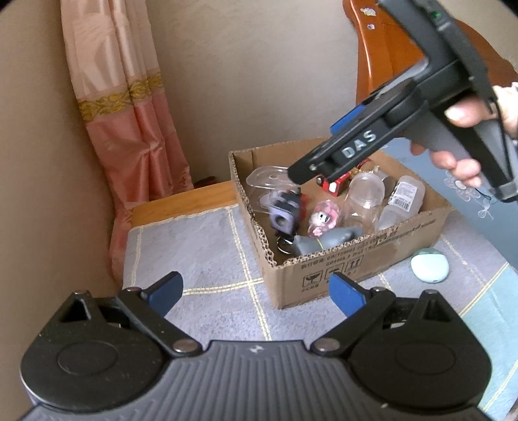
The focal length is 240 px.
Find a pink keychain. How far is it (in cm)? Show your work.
Pixel: (324, 217)
Edges: (311, 215), (336, 224)
Size in pixels = sqrt((336 - 311)**2 + (224 - 215)**2) = 27 px
True size ~ 3.3 cm
Depth = focal length * true size / size in pixels = 240 * 3.3 / 27 = 29.3 cm
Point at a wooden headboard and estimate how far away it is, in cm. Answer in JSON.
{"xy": [387, 51], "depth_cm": 61.9}
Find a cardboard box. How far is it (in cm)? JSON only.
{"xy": [294, 281], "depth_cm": 21.1}
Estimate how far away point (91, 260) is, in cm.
48.0
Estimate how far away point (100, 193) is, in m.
0.567
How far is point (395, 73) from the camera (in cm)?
65.3
